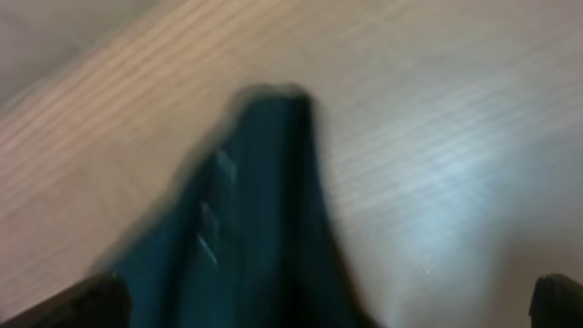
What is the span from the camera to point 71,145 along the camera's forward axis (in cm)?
26.2

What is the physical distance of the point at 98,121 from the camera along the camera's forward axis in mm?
256

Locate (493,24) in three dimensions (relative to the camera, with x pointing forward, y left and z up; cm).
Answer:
(17.1, -8.5, 5.9)

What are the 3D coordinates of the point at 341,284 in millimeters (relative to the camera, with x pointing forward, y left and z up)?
(183, -22, -50)

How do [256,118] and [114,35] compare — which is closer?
[256,118]

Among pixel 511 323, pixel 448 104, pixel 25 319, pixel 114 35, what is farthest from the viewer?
pixel 114 35

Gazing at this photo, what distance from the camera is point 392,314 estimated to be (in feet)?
0.57

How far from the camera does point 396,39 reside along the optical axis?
18.8 centimetres

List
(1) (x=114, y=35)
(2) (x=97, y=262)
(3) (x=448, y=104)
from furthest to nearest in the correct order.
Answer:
(1) (x=114, y=35), (2) (x=97, y=262), (3) (x=448, y=104)

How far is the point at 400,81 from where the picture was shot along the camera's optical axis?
184mm

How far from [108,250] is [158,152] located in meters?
0.06

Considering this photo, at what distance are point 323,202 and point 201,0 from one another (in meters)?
0.13

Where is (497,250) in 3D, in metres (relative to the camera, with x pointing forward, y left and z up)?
(0.159, -0.079, -0.033)

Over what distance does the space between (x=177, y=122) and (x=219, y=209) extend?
0.06 metres

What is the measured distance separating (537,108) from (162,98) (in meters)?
0.18

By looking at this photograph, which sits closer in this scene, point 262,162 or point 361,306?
point 361,306

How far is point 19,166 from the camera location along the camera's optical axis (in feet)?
0.91

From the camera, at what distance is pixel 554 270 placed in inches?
5.92

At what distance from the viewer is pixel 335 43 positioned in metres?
0.20

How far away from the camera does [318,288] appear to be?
18.5 centimetres

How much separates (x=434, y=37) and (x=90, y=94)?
19.8 centimetres

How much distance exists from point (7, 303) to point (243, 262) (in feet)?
0.51

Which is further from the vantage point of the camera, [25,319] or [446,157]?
[446,157]
